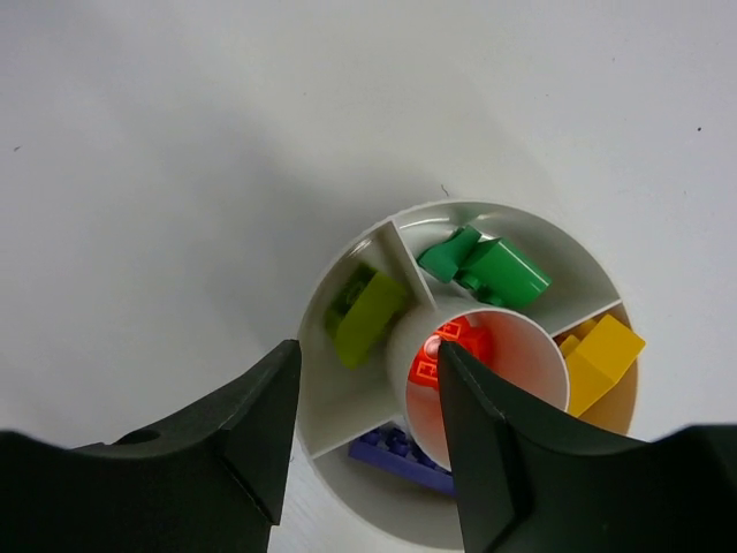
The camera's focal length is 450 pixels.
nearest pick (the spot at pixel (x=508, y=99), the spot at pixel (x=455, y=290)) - The spot at pixel (x=455, y=290)
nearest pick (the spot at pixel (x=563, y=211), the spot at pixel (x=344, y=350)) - The spot at pixel (x=344, y=350)
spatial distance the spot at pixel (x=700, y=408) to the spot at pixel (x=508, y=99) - 23.5 cm
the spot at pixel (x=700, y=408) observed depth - 29.2 cm
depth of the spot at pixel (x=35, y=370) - 26.6 cm
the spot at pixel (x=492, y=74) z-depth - 27.9 cm
